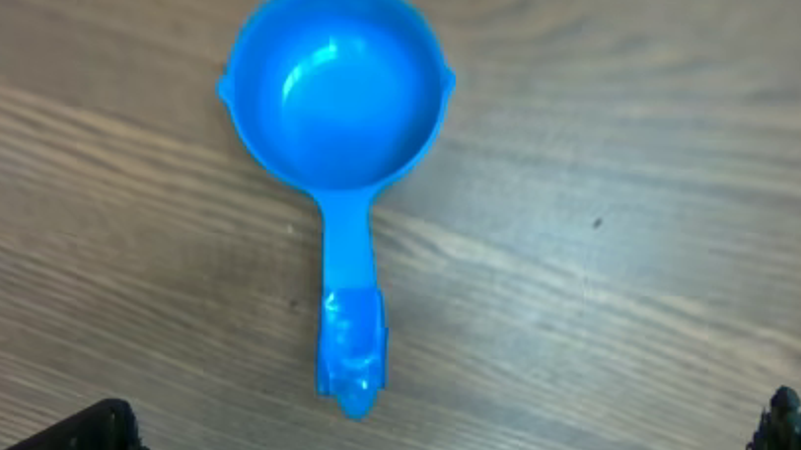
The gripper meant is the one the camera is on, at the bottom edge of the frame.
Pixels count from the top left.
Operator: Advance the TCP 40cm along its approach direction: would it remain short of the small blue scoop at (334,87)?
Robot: nope
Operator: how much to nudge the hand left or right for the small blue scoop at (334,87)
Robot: 5.8cm left
